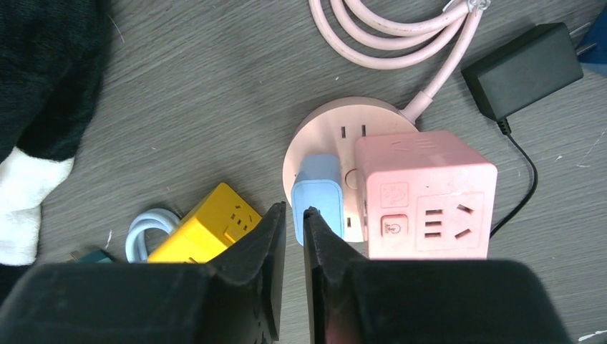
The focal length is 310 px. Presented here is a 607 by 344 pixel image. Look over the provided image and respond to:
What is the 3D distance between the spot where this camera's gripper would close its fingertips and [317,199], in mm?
19

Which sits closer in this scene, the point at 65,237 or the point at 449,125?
the point at 449,125

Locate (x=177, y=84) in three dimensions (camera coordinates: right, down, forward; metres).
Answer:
(-0.090, -0.067, 0.225)

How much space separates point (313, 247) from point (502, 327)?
2.56 inches

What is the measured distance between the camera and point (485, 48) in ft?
0.64

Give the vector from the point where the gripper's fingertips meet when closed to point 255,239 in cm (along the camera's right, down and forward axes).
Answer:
(-1.1, 0.2, -4.9)

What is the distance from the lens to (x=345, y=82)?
212 mm

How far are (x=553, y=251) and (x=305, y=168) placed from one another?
218 mm

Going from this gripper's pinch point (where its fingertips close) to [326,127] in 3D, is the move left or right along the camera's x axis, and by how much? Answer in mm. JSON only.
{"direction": "right", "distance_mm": 20}

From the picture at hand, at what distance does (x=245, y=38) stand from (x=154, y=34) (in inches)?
2.57

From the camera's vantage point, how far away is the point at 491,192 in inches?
5.49

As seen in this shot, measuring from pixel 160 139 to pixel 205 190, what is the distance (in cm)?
5.3

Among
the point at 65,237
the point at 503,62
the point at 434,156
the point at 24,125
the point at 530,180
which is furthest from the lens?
the point at 65,237

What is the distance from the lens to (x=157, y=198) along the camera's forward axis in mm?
266

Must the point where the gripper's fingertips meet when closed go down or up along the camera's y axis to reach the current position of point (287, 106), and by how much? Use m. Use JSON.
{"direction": "up", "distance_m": 0.068}

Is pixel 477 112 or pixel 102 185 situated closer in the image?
pixel 477 112

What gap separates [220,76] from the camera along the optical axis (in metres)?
0.22

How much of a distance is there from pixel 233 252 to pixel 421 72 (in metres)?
0.18

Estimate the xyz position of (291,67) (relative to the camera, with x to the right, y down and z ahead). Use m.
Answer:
(-0.006, -0.074, 0.212)

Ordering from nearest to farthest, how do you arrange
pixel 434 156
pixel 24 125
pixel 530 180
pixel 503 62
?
pixel 434 156, pixel 503 62, pixel 24 125, pixel 530 180

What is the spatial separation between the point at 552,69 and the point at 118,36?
27.6cm

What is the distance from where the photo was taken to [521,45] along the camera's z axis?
0.565 ft

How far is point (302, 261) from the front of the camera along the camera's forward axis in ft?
0.90

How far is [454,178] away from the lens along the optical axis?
139 millimetres

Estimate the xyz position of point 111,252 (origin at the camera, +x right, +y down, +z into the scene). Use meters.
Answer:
(-0.182, 0.074, 0.296)

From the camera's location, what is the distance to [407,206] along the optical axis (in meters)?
0.15

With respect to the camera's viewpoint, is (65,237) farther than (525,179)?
Yes
